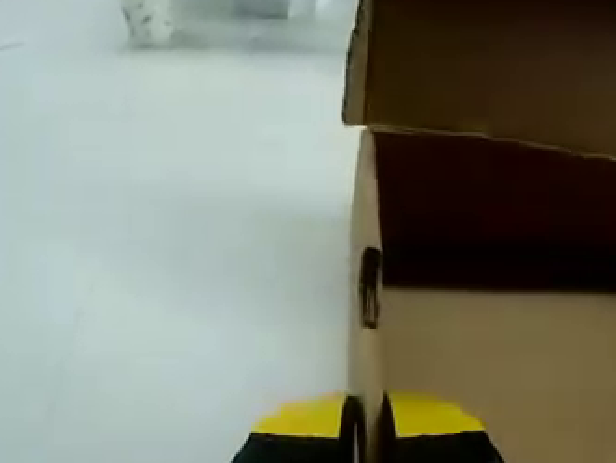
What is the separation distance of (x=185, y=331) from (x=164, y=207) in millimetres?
94

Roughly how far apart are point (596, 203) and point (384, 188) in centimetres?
12.6

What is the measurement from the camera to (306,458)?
0.077 m

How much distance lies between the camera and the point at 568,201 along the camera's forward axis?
18.3cm

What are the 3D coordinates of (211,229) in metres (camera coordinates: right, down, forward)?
(-0.061, -0.001, 0.244)

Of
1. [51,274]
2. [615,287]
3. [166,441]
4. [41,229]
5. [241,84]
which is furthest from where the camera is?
[241,84]

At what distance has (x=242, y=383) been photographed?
0.604ft

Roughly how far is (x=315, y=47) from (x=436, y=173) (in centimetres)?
28.3

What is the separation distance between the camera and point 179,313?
20.8 centimetres

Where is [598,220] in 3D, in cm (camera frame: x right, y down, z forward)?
(17.1, -0.6, 18.8)

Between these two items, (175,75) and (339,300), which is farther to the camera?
(175,75)

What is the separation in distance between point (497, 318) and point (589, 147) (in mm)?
105

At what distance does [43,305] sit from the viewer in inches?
8.23

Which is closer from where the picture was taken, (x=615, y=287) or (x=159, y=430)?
(x=159, y=430)

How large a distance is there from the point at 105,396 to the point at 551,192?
0.860 feet

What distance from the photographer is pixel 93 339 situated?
19.7 centimetres

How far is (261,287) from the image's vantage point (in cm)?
21.9

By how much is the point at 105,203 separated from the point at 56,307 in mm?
85

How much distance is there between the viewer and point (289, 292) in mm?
216

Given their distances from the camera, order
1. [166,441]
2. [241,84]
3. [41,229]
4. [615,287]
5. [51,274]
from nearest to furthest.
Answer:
[166,441] < [615,287] < [51,274] < [41,229] < [241,84]

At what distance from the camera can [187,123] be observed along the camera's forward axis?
314 millimetres

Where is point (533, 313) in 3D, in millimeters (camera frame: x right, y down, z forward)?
(124, 47, 192)

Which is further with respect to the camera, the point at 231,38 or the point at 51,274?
the point at 231,38
